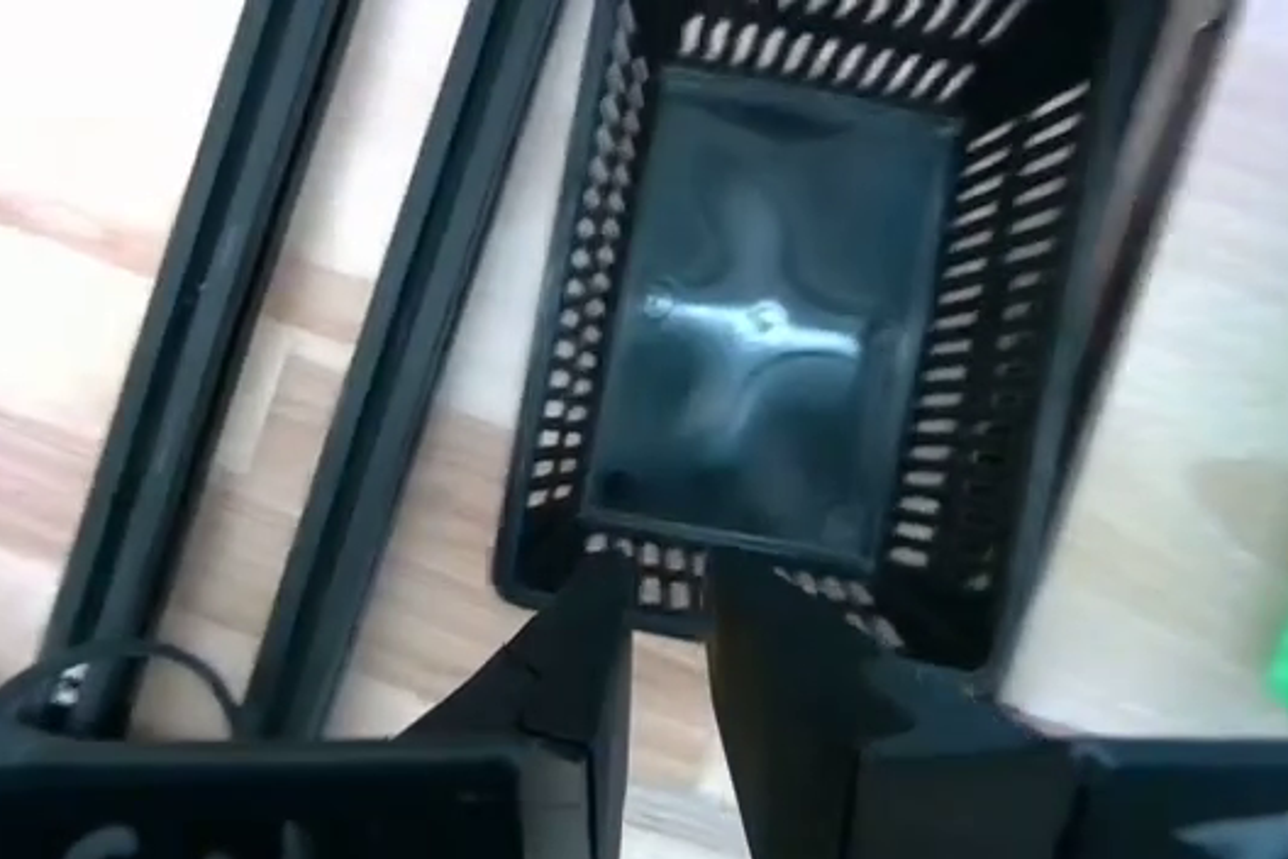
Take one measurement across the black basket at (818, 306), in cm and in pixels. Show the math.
True size: about 11.8 cm
Opposite edges: (553, 251), (1081, 349)
Size in the image = sqrt((1081 - 553)^2 + (349 - 251)^2) = 537 px
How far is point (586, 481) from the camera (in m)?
0.221
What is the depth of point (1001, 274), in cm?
19.3
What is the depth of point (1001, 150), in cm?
20.0
